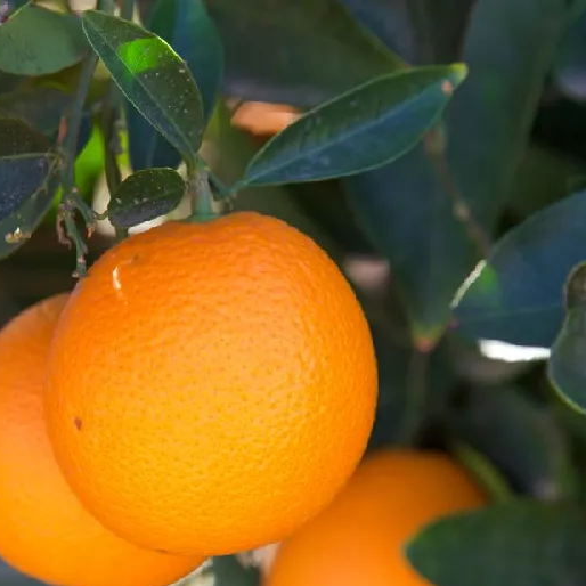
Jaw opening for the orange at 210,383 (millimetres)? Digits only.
78
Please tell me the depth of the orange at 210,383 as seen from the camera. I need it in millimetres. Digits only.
394
